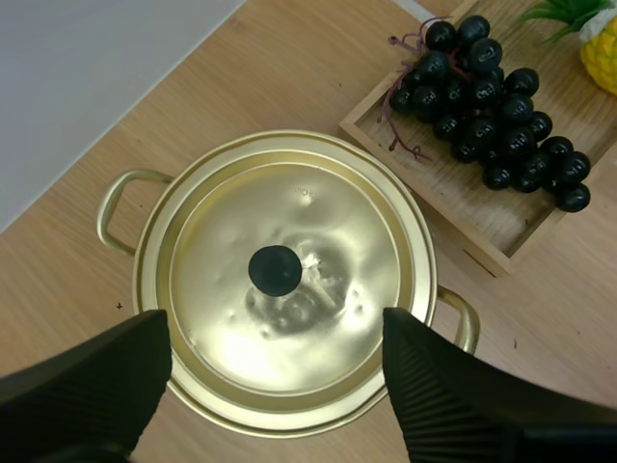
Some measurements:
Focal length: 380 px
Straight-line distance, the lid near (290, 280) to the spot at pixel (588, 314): 8.9 inches.
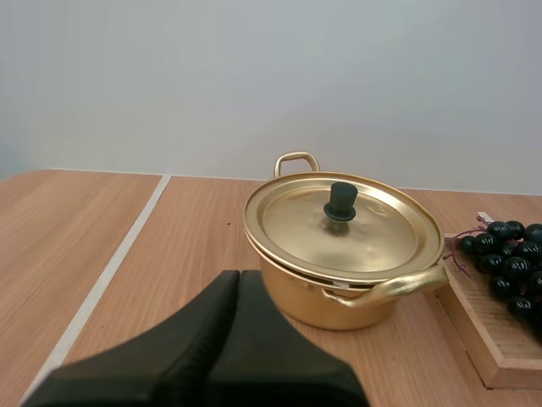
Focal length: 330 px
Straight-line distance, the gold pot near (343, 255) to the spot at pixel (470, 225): 10.8 inches.
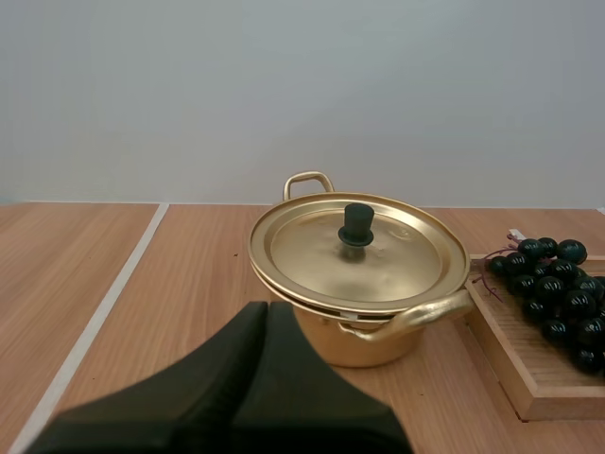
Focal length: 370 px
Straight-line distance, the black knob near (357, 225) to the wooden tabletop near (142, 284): 8.5 inches.
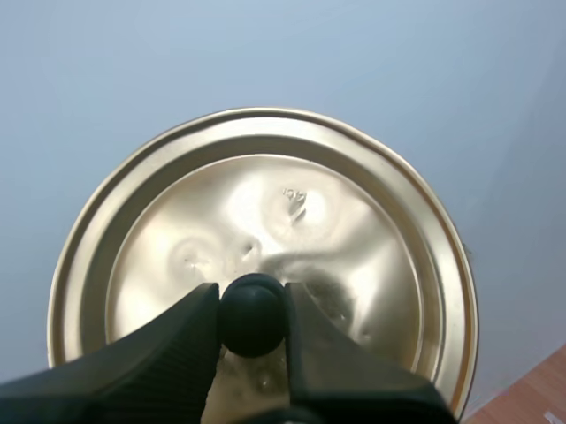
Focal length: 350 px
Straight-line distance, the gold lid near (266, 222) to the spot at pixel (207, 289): 1.9 inches.
